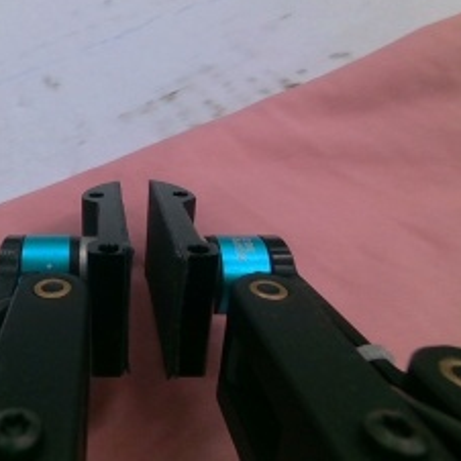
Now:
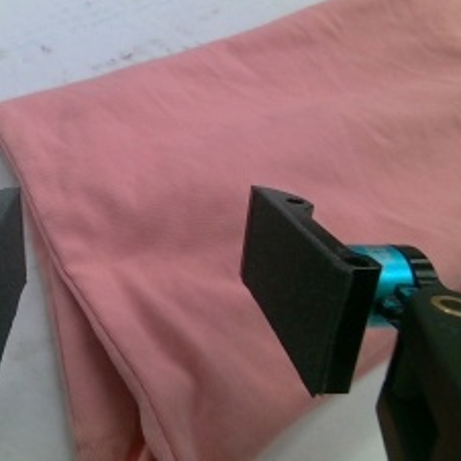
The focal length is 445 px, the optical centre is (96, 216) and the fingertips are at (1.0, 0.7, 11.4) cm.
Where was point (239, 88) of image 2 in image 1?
[353, 173]
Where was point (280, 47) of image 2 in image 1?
[408, 98]
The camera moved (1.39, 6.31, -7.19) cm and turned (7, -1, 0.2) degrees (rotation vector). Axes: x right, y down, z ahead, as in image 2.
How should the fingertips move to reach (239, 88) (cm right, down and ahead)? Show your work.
In image 1: (353, 173)
Lens distortion: small
With the camera's turn undone = (353, 173) rotated by (-7, 1, -0.2) degrees = (362, 226)
Shift in y = 226 − 88 = 138 px
Pixels from centre = 226 − 216 = 10 px
Depth = (focal length × move down − pixels from centre × move ahead) / shift = (445 × 6.31 − 10 × (-7.19)) / 138 = (2807.95 − (-71.9)) / 138 = 2879.85 / 138 = 20.9 cm
Right of the camera = (x − centre x) × depth / focal length = (239 − 96) × 20.9 / 445 = 6.7 cm
Down from the camera = (y − centre y) × depth / focal length = (88 − 216) × 20.9 / 445 = -6.0 cm
Offset = (right, down, depth) − fingertips = (6.7, -6.0, 20.9) − (1.0, 0.7, 11.4) = (5.7, -6.7, 9.5) cm
Is that point where the fingertips would close? no
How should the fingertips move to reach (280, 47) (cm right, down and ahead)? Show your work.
In image 1: (408, 98)
Lens distortion: small
With the camera's turn undone = (408, 98) rotated by (-7, 1, -0.2) degrees = (412, 152)
Shift in x = 412 − 280 = 132 px
Pixels from centre = 412 − 96 = 316 px
Depth = (focal length × move right − pixels from centre × move ahead) / shift = (445 × 1.39 − 316 × (-7.19)) / 132 = (618.55 − (-2272.04)) / 132 = 2890.59 / 132 = 21.9 cm
Right of the camera ≈ 9.2 cm
Down from the camera ≈ -8.4 cm
Offset = (right, down, depth) − fingertips = (9.2, -8.4, 21.9) − (1.0, 0.7, 11.4) = (8.2, -9.1, 10.5) cm
Is that point where the fingertips would close? no
